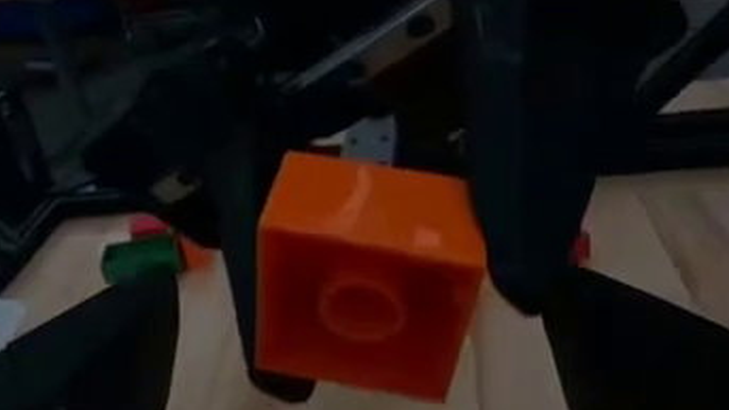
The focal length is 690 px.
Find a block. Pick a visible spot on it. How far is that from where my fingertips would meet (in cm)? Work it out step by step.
Where the fingertips would meet: at (374, 300), depth ≈ 11.0 cm
Block: at (370, 281), depth ≈ 9.5 cm
Forward = object depth - fingertip depth = 9.5 - 11.0 = -1.5 cm
Right of the fingertips ≈ -0.2 cm
Down from the fingertips ≈ -0.5 cm
Straight-line distance = √(forward² + right² + down²) = √((-1.5)² + (-0.2)² + (-0.5)²) = 1.6 cm
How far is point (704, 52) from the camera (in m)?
0.530
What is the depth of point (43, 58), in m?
3.505
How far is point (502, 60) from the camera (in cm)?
10.7
